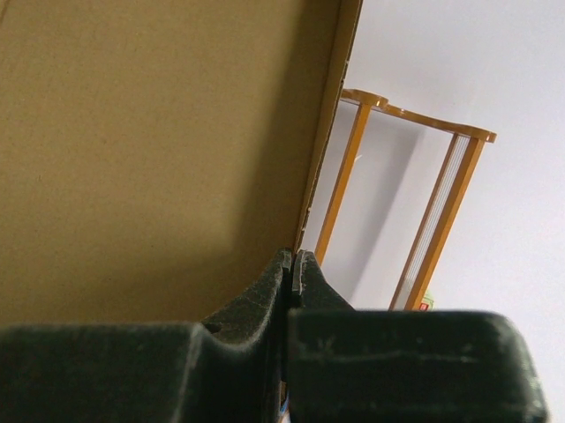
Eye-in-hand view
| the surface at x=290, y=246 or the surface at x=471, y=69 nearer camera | the surface at x=290, y=246 |
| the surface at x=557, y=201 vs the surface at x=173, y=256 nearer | the surface at x=173, y=256 |
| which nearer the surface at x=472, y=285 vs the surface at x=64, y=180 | the surface at x=64, y=180 |
